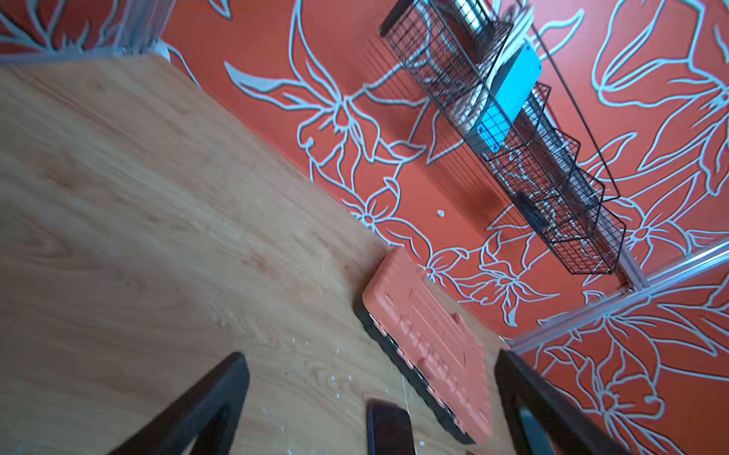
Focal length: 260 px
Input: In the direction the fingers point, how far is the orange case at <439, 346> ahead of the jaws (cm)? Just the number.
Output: 20.6
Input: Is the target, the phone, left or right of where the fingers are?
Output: right
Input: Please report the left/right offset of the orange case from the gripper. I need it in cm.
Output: right 10.8
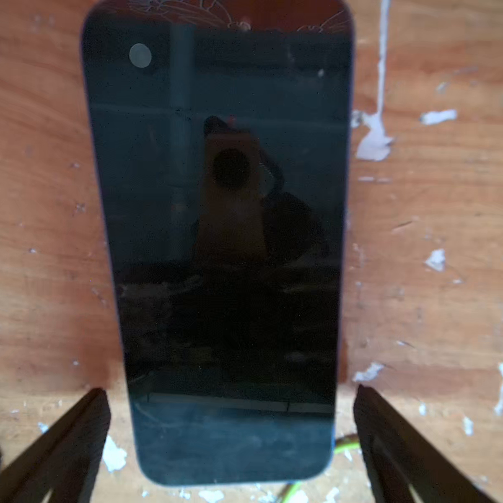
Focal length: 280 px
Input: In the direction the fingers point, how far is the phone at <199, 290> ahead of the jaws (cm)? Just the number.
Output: 1.2
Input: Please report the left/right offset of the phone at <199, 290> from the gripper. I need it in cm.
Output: left 0.9
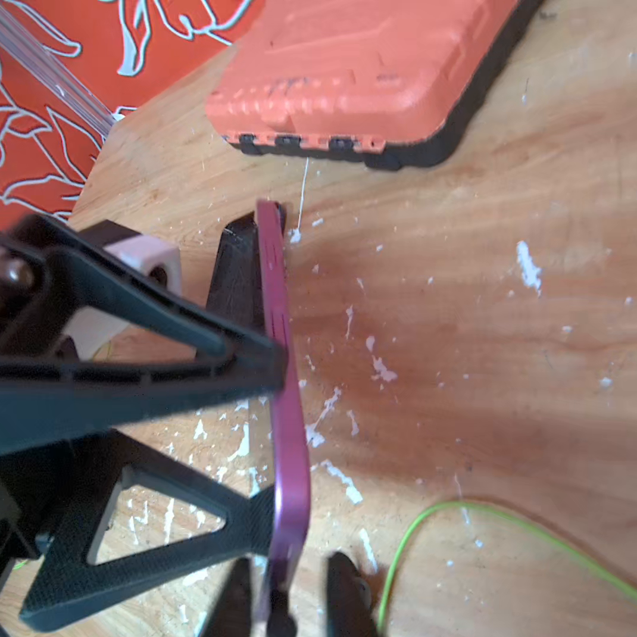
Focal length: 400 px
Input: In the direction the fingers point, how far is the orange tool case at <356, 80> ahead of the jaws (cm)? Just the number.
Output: 24.1
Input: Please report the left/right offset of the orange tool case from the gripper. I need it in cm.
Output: right 4.0
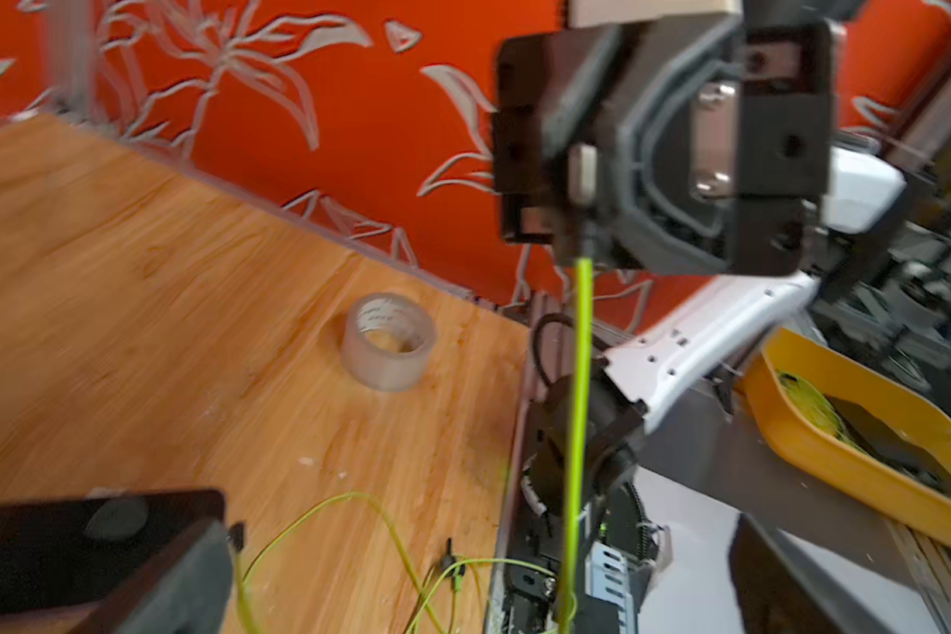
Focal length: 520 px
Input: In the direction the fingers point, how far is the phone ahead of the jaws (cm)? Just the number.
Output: 15.8
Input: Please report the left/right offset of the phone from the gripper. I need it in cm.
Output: left 27.8
